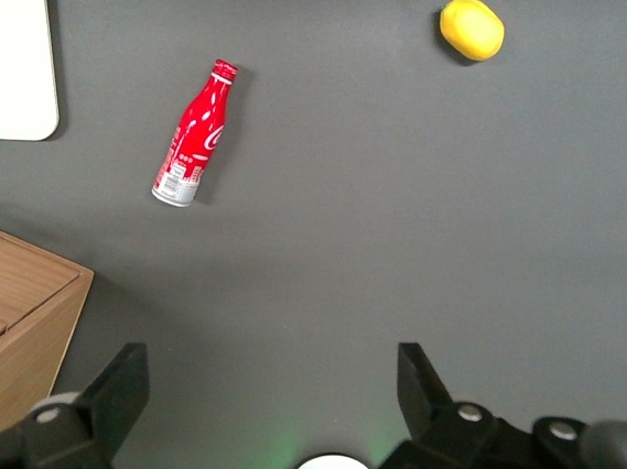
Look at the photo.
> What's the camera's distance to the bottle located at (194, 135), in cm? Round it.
approx. 51 centimeters
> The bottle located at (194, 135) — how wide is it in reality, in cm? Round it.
approx. 5 centimeters
